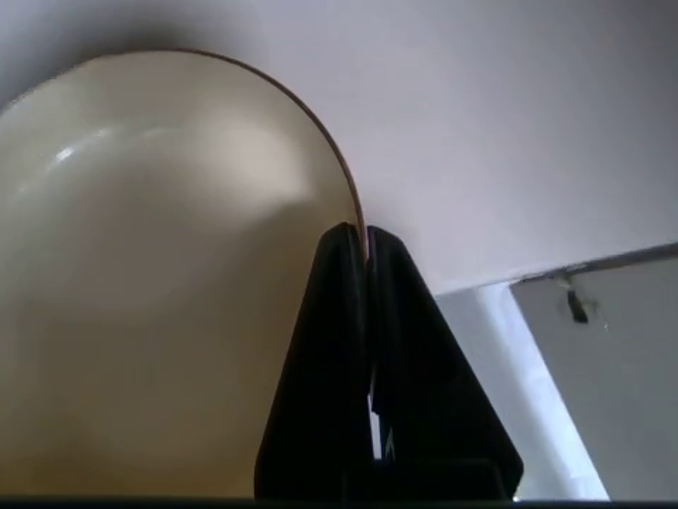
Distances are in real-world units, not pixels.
**Question:** What's the distance between the spot at pixel (72, 403) and the spot at pixel (110, 139)?
**Answer:** 9.0 cm.

**Question:** How far does the spot at pixel (20, 317) sit from the spot at pixel (519, 118)?
**Answer:** 18.8 cm.

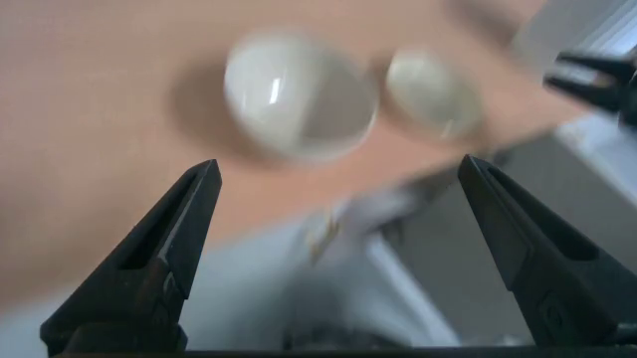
**Question:** What's the distance between the spot at pixel (24, 240) and the spot at pixel (43, 59)?
**Answer:** 16.3 cm.

**Question:** How far does the spot at pixel (83, 268) sit from the spot at pixel (446, 233)?
**Answer:** 77.6 cm.

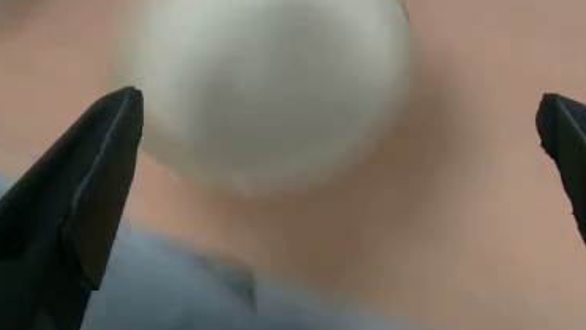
**Question:** What's the distance between the spot at pixel (62, 221) and the spot at pixel (311, 117)?
**Answer:** 16.0 cm.

**Question:** How far does the spot at pixel (484, 60) sit from the spot at pixel (422, 228)?
**Answer:** 8.7 cm.

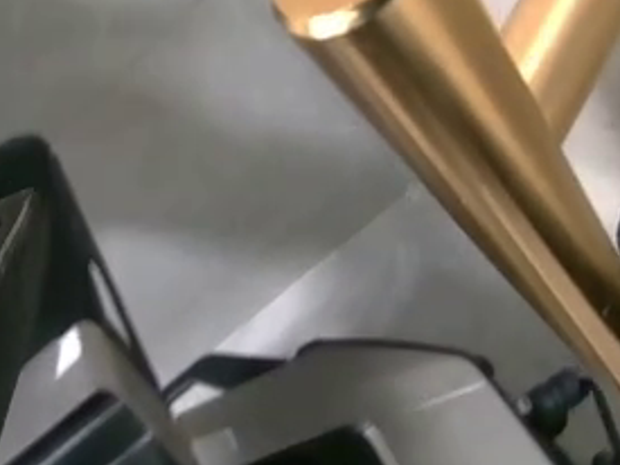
**Question:** What's the distance between the spot at pixel (201, 116) and the spot at pixel (46, 44)?
**Answer:** 16.0 cm.

**Question:** How far does the spot at pixel (134, 396) sit from the spot at pixel (357, 229)?
**Answer:** 57.5 cm.

